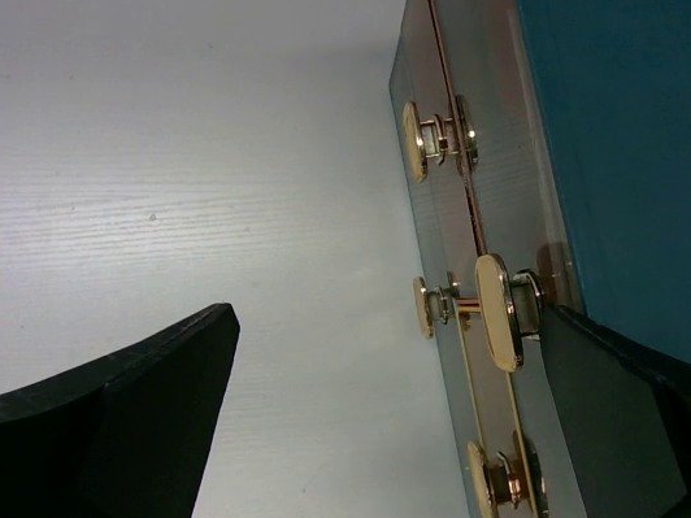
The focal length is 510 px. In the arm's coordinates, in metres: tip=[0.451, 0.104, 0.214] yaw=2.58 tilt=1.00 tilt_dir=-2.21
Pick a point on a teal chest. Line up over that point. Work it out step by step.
Teal chest: pixel (663, 130)
Where the gripper would land: (355, 315)
Offset right in the picture ≈ 0.075 m
Offset up in the picture ≈ 0.050 m
Picture right, in the arm's axes = (cos(yaw), sin(yaw)) = (cos(2.58), sin(2.58)) = (-0.846, 0.533)
Picture up, in the arm's axes = (-sin(yaw), cos(yaw)) = (-0.533, -0.846)
Move = offset right × picture right + offset up × picture up = 0.075 × (-0.846, 0.533) + 0.050 × (-0.533, -0.846) = (-0.090, -0.002) m
Goal = tip + move = (0.451, 0.104) + (-0.090, -0.002) = (0.361, 0.102) m
Length of the move = √((-0.090)² + (-0.002)²) = 0.090 m
Lined up before the move (within 0.02 m)? 0.090 ≥ 0.02, so no
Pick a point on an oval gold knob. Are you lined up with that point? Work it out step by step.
Oval gold knob: pixel (498, 312)
Where the gripper would land: (355, 315)
Offset right in the picture ≈ 0.038 m
Offset up in the picture ≈ 0.001 m
Picture right, in the arm's axes = (cos(yaw), sin(yaw)) = (cos(2.58), sin(2.58)) = (-0.846, 0.533)
Picture up, in the arm's axes = (-sin(yaw), cos(yaw)) = (-0.533, -0.846)
Move = offset right × picture right + offset up × picture up = 0.038 × (-0.846, 0.533) + 0.001 × (-0.533, -0.846) = (-0.033, 0.019) m
Goal = tip + move = (0.451, 0.104) + (-0.033, 0.019) = (0.418, 0.123) m
Length of the move = √((-0.033)² + 0.019²) = 0.038 m
Lined up (within 0.02 m)? 0.038 ≥ 0.02, so no
